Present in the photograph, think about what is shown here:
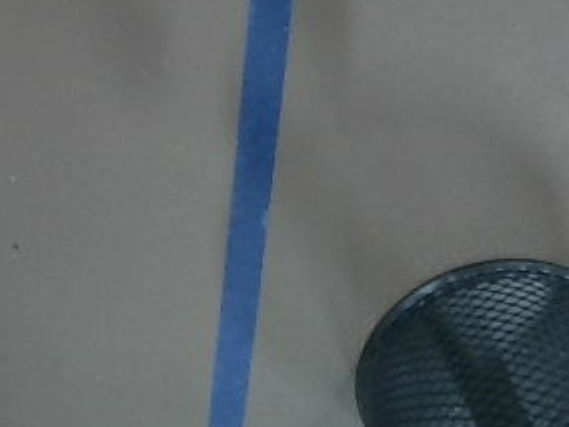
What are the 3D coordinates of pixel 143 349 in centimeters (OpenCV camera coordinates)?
(-3.8, 3.7, 26.5)

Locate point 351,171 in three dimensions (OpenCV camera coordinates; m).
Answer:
(0.017, -0.011, 0.237)

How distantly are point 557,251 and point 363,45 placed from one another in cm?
8.1

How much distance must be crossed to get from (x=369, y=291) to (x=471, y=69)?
6.9cm

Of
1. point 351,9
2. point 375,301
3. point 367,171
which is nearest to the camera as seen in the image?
point 351,9

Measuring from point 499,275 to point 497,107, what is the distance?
0.049 metres

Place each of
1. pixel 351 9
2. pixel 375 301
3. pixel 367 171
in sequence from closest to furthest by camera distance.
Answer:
pixel 351 9, pixel 367 171, pixel 375 301

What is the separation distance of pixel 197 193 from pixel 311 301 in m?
0.045

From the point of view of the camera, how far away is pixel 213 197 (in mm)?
241

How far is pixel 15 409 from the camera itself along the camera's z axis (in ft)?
0.901

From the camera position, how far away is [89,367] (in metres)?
0.268

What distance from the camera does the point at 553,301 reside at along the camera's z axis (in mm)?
244

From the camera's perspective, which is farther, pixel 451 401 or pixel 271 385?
pixel 271 385

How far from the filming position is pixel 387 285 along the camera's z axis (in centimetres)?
25.5

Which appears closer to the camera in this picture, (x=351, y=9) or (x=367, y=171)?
(x=351, y=9)

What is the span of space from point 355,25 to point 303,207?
51 mm

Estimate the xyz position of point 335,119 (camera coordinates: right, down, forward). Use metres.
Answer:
(0.013, -0.023, 0.230)

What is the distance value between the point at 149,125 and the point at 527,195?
99mm

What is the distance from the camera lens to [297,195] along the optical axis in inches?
9.48

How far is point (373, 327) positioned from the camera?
10.29 inches

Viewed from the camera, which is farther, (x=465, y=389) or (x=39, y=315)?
(x=39, y=315)

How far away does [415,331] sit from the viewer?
24.9 cm

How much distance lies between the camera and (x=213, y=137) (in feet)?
0.764
